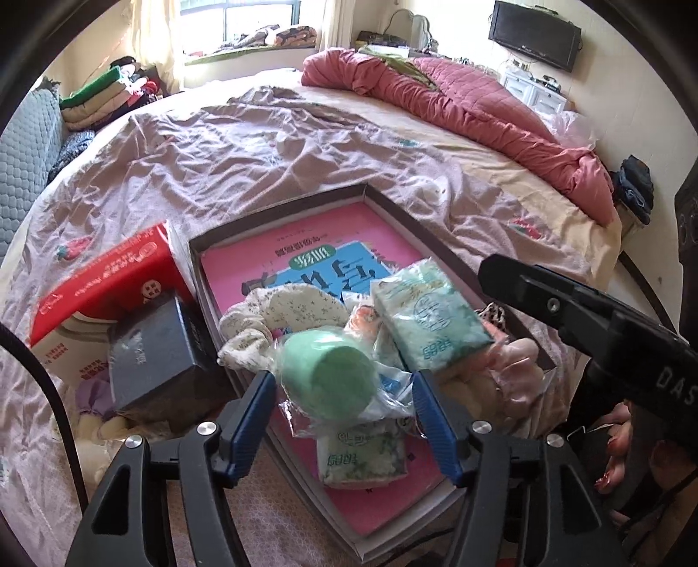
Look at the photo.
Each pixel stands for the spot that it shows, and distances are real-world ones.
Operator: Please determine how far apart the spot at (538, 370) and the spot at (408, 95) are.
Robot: About 0.880 metres
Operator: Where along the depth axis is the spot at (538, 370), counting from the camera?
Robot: About 0.162 metres
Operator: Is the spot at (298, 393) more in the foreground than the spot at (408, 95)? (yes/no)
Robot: Yes
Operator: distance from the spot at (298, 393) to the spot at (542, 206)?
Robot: About 0.580 metres
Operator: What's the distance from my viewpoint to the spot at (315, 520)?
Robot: About 0.134 metres
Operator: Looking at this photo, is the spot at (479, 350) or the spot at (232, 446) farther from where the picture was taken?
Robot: The spot at (479, 350)
